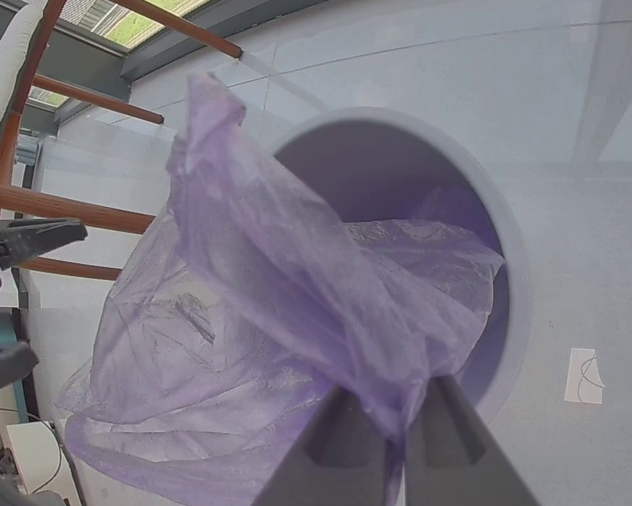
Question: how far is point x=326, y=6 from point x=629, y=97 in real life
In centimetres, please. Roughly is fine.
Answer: 52

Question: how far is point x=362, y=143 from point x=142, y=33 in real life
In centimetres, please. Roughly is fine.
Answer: 110

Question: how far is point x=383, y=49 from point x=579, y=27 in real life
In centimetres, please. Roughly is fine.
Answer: 29

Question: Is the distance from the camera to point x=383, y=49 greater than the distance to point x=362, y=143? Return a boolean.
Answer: true

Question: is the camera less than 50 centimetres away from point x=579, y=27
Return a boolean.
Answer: true

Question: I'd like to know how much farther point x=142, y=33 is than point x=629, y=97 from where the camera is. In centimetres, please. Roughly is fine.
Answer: 67

